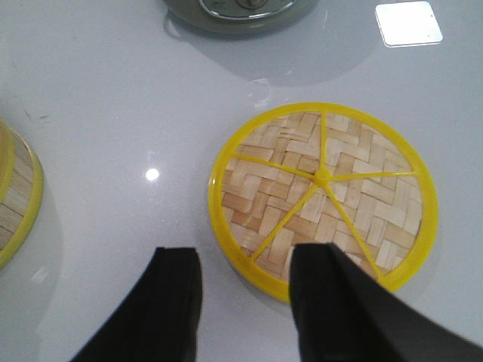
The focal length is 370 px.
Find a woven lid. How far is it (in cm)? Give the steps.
Position in the image: (312, 173)
Edges: (210, 211), (433, 187)
Apparent size = √((433 − 210)² + (211 − 187)²) = 224 px
Real size ≈ 21.8 cm
Depth = focal length × real size / apparent size = 370 × 21.8 / 224 = 36.0 cm
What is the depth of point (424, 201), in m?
0.35
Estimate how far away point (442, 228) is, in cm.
36.4
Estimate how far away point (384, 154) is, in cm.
37.5
